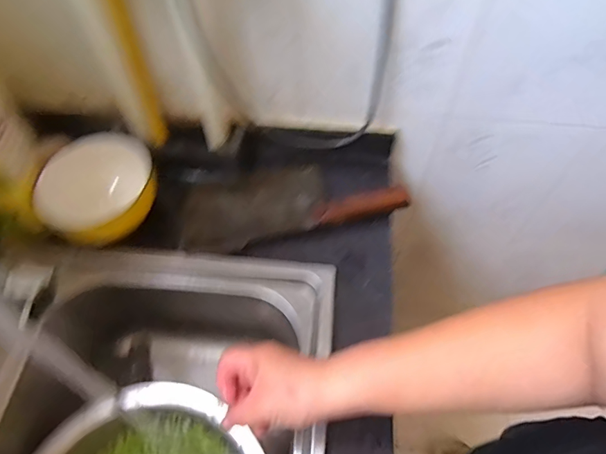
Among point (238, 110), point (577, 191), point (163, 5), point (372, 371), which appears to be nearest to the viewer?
point (372, 371)

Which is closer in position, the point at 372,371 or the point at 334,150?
the point at 372,371

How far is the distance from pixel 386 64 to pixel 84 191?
392mm

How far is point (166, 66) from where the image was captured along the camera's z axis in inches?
21.66

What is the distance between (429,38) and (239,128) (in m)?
0.269

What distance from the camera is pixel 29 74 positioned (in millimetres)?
599

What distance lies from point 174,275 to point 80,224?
0.405ft

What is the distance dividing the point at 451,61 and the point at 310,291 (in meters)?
0.319

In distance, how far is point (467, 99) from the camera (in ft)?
1.853

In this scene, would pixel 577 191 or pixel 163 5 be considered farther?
pixel 577 191

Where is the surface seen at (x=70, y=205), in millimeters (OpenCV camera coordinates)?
(-272, -25, 513)

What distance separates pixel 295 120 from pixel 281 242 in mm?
175

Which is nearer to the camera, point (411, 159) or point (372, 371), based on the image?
point (372, 371)

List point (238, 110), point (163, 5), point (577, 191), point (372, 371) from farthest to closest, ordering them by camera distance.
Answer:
point (577, 191) → point (238, 110) → point (163, 5) → point (372, 371)

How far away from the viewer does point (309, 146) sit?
618 millimetres

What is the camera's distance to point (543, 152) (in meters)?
0.645

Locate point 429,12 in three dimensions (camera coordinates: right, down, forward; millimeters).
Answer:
(135, -228, 468)

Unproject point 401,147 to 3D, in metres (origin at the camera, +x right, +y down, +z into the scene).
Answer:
(0.141, -0.115, 0.631)

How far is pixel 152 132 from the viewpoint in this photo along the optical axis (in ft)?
2.018

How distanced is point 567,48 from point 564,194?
293 millimetres

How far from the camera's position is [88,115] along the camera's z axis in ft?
2.192

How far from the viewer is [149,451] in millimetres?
551

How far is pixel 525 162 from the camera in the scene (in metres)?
0.663
